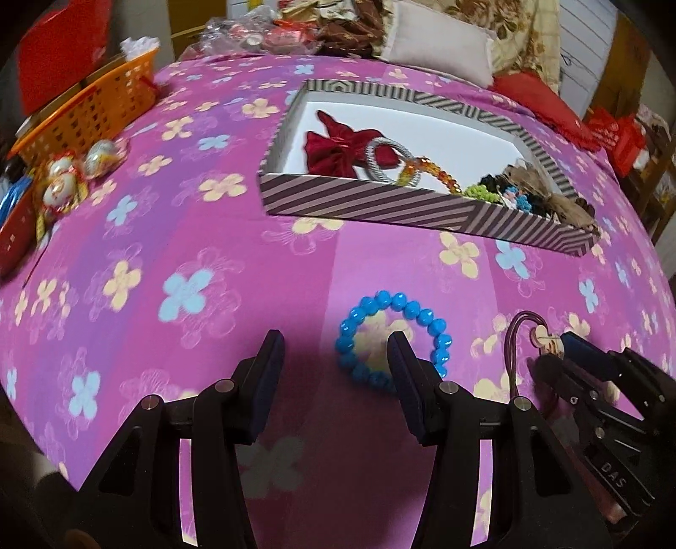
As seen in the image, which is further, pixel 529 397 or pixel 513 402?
pixel 529 397

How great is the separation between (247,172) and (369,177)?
10.7 cm

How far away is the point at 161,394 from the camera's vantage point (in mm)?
111

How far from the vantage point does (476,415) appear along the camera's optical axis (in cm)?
6.1

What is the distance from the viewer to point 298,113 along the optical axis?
24.6 cm

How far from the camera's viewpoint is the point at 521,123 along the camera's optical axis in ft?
1.298

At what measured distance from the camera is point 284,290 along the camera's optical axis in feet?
0.495

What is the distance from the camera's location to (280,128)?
18.2 centimetres

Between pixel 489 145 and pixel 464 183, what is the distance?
13.5cm

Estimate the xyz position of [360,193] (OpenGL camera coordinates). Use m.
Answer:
(0.016, 0.052, -0.157)

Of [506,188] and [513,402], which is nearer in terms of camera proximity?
[513,402]

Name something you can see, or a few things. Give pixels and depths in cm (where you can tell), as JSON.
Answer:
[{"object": "orange basket", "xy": [97, 105]}, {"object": "pink flowered bedspread", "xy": [168, 236], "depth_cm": 16.7}, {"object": "red bow", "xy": [338, 143], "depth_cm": 19.1}, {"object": "striped box", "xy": [380, 207], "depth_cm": 16.7}, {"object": "blue bead bracelet", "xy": [422, 318]}]

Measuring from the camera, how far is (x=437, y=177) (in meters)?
0.217

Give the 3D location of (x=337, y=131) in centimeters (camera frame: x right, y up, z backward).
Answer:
(0.3, 12.6, -20.2)

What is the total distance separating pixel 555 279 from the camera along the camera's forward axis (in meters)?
0.170

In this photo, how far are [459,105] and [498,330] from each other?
307 mm

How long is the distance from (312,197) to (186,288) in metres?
0.100

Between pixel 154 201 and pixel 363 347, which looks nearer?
pixel 363 347
